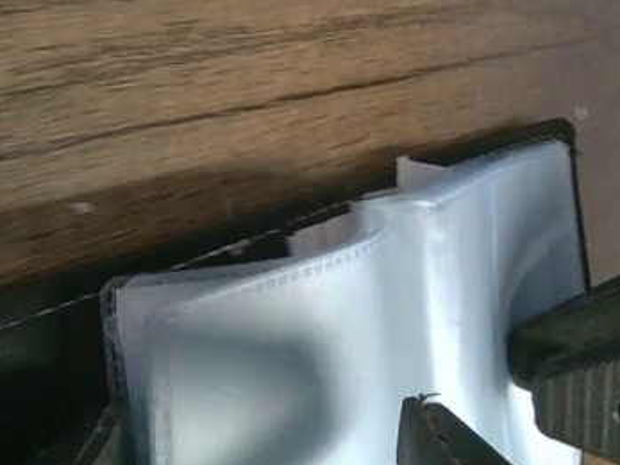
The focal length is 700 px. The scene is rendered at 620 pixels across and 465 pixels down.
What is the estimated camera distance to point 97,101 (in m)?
0.095

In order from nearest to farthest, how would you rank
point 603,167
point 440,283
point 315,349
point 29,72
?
1. point 29,72
2. point 315,349
3. point 440,283
4. point 603,167

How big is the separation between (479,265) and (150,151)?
73mm

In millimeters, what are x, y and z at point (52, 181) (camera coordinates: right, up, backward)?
(-35, 7, -92)

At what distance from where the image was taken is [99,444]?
0.269ft

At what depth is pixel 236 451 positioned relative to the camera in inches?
3.91

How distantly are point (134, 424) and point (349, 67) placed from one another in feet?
0.246

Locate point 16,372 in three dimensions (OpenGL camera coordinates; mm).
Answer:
(-38, -18, -89)

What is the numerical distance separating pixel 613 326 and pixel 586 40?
84 millimetres

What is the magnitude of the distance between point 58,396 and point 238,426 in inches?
0.98

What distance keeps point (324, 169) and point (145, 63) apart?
4.1 centimetres

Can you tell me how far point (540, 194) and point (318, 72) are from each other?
2.63 inches

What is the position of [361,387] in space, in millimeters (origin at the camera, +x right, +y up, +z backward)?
(8, -25, -117)

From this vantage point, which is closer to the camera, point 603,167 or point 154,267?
point 154,267

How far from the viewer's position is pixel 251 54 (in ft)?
0.373

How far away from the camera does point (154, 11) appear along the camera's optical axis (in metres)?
0.100

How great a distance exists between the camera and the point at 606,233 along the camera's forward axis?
0.712 ft

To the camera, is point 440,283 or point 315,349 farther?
point 440,283

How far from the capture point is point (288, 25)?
0.119m

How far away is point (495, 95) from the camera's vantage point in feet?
0.549

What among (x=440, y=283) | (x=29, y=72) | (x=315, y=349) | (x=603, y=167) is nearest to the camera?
(x=29, y=72)

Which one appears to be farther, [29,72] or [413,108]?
[413,108]

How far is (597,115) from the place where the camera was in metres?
0.207
